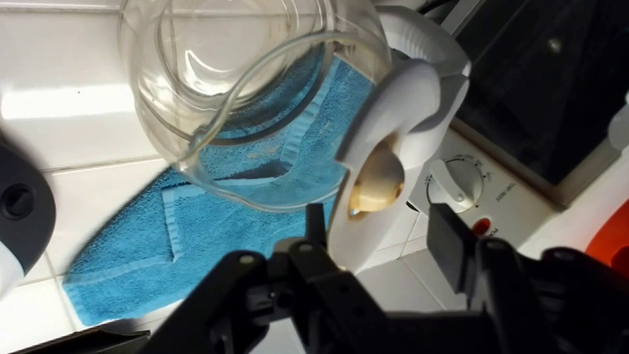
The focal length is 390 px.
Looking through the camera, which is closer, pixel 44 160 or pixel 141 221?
pixel 44 160

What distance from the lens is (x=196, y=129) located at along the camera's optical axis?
30.4cm

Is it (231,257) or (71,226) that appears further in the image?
(71,226)

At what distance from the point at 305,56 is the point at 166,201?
0.168 m

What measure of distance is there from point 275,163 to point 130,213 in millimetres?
131

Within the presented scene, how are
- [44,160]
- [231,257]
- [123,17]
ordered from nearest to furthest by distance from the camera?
[231,257]
[123,17]
[44,160]

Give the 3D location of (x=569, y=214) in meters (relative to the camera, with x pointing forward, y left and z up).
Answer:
(0.253, -0.166, -0.024)

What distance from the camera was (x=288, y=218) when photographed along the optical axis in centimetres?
42.2

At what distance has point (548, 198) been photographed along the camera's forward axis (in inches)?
9.98

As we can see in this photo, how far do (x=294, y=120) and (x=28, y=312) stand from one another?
294 millimetres

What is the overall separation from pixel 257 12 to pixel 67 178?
187 millimetres

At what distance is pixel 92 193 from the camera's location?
301mm

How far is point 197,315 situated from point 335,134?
288mm

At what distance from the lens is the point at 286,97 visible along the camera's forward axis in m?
0.322

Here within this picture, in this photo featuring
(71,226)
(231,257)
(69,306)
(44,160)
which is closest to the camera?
(231,257)

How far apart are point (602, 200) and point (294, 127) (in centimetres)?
23.6

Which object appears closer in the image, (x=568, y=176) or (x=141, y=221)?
(x=568, y=176)

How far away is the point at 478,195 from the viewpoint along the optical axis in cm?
27.4

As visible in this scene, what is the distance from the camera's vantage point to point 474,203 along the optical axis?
0.275 m

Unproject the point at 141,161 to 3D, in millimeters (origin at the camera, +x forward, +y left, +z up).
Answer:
(304, 137, 12)

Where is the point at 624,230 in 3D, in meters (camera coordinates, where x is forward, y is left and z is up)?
(0.291, -0.231, -0.040)

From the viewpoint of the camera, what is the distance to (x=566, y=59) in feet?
0.935

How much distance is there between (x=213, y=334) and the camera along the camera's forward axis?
0.089 metres
